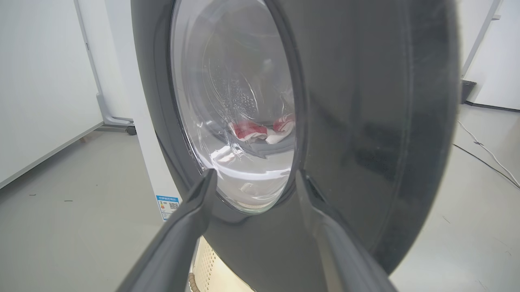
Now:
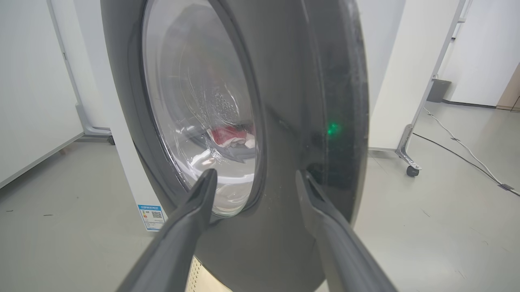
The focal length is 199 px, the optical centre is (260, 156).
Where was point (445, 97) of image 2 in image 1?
[469, 99]
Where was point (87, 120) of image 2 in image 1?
[107, 110]
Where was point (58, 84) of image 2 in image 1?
[81, 74]
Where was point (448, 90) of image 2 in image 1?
[472, 91]
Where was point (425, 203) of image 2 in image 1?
[445, 209]
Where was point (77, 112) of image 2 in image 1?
[97, 102]
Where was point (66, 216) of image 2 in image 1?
[86, 203]
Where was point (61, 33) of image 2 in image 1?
[85, 24]
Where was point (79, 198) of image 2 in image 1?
[98, 186]
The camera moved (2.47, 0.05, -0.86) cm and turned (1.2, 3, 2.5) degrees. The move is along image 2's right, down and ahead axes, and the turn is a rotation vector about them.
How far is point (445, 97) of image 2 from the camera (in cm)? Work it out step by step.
Same point in image 1: (469, 99)
Lens distortion: too large to triangulate
Estimated depth ≈ 269.5 cm
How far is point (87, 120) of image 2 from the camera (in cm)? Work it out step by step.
Same point in image 1: (107, 110)
Lens distortion: too large to triangulate
Estimated depth ≈ 110.5 cm
